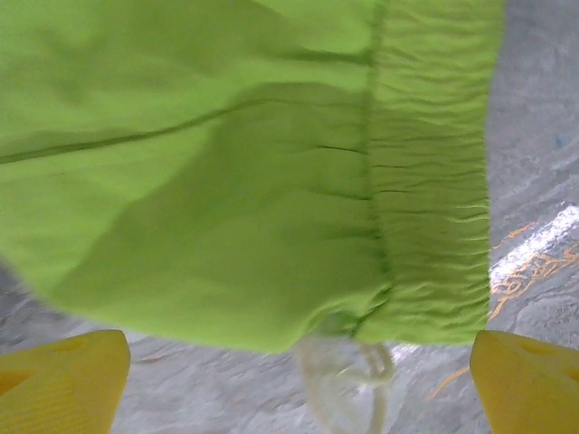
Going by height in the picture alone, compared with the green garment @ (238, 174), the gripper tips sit lower.
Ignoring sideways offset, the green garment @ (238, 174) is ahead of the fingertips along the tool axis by 6.6 centimetres.
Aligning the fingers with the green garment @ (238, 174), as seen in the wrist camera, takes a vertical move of 2.6 centimetres up.
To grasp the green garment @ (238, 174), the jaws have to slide left.
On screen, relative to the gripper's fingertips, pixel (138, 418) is lower.
